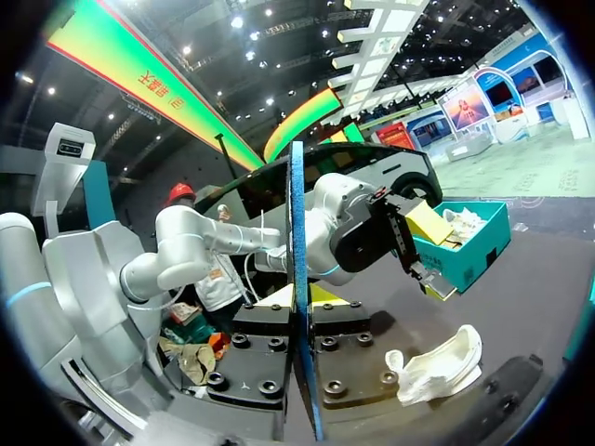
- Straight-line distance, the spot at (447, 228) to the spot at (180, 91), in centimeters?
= 621
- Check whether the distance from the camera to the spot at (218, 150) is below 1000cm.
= yes
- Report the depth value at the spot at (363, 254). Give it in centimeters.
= 25
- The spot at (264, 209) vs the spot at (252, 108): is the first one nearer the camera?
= yes
